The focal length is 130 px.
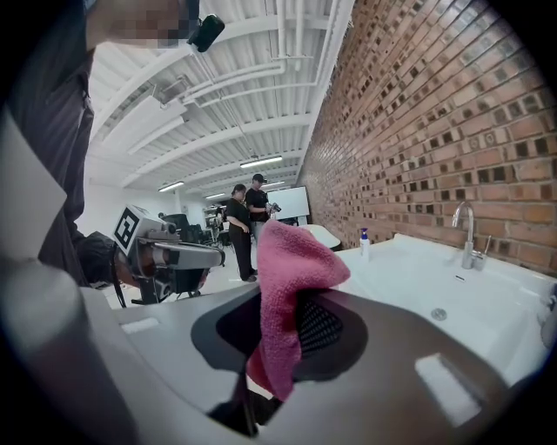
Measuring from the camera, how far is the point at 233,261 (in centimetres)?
320.8

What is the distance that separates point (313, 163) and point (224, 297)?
291.6 centimetres

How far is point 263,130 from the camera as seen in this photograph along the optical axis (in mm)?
2346

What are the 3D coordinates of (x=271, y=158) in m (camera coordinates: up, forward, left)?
(1.653, 3.353, 0.245)

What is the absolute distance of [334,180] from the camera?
1.720 metres

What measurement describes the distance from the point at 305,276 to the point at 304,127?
3.406 metres

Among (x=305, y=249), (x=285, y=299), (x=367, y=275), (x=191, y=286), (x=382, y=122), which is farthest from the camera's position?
(x=382, y=122)

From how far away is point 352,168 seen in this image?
1.175m

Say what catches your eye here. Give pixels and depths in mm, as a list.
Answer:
- cloth [285,286]: 74 mm

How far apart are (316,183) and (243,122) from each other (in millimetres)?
1979

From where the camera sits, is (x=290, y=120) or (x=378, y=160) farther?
(x=290, y=120)

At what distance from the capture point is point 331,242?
1.932 m

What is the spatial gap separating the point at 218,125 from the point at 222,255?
296.8 cm

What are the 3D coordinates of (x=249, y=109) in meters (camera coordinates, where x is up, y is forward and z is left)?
(1.966, 1.893, 0.562)

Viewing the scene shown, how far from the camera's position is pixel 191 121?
177.1 cm

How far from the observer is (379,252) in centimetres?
62.2

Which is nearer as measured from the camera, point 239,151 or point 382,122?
point 382,122

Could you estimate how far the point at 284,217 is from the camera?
13.253 ft
